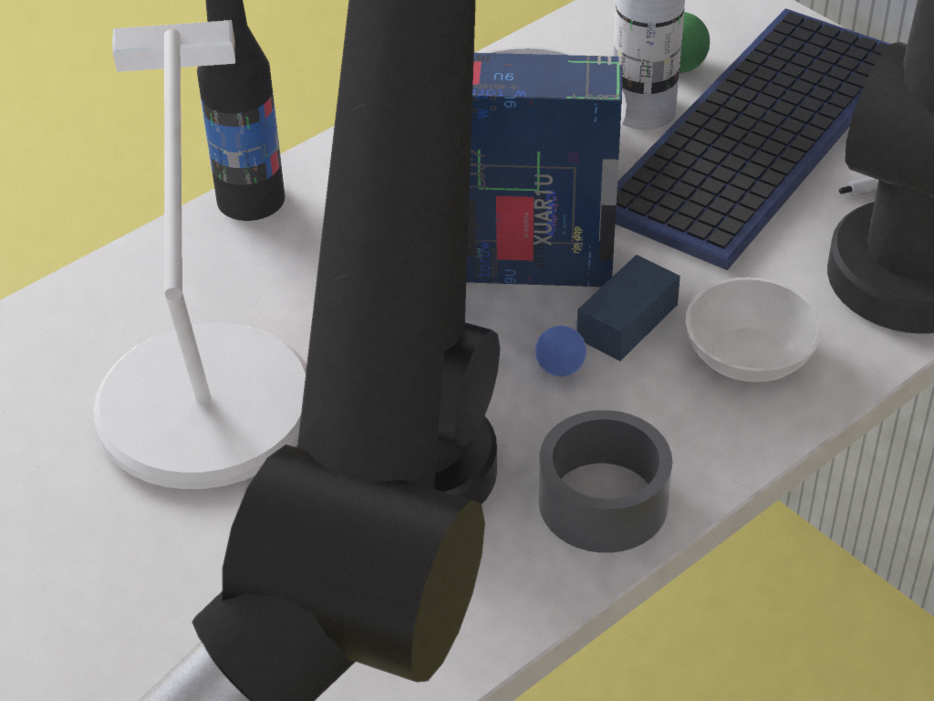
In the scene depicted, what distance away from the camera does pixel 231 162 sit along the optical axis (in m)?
1.467

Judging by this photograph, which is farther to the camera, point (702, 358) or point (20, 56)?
point (20, 56)

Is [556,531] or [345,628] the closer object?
[345,628]

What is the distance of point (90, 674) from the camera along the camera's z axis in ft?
3.863

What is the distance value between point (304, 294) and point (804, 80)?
520 millimetres

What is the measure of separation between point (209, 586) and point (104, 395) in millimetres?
197

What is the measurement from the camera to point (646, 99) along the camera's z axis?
156.9cm

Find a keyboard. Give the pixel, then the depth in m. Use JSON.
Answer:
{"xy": [749, 139], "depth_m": 1.552}

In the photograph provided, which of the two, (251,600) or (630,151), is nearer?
(251,600)

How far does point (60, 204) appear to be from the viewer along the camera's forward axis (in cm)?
269.4

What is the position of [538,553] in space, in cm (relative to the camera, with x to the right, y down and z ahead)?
(5.1, 14.5, 124.4)

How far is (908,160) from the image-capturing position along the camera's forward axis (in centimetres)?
130.4

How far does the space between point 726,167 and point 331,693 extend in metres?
0.619

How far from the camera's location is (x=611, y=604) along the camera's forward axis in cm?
121.3

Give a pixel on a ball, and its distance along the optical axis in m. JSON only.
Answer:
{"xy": [560, 350], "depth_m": 1.342}

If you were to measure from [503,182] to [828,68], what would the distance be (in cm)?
42.1

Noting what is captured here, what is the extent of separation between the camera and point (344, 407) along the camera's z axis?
30.86 inches

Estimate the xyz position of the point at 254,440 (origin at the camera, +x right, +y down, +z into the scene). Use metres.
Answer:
(-0.158, 0.067, 1.303)

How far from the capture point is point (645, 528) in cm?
123.7
